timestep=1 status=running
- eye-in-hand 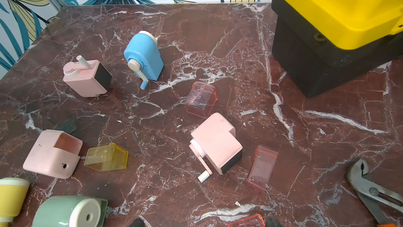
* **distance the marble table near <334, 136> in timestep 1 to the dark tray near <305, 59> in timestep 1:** 13.7 centimetres
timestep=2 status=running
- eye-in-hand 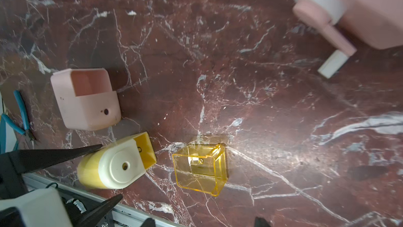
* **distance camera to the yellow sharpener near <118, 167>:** 20.0 centimetres
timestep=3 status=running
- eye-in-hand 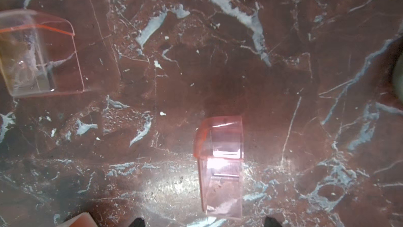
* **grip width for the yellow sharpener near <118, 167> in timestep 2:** 5.1 centimetres
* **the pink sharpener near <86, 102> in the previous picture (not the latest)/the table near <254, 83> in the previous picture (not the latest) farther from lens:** the pink sharpener
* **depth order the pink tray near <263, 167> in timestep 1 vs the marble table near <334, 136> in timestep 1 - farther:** the marble table
